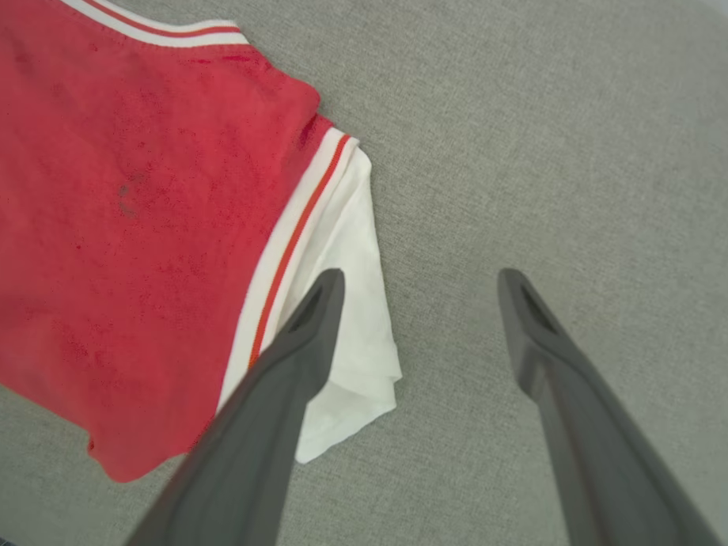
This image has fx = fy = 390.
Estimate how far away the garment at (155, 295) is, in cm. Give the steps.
True size ≈ 23.2 cm
Edges: (155, 22), (155, 466)
Size in the image = 466 − 22 = 444 px
Depth = focal length × true size / size in the image = 390 × 23.2 / 444 = 20.4 cm
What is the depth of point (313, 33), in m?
0.210
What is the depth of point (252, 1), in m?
0.206
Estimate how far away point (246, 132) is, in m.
0.198
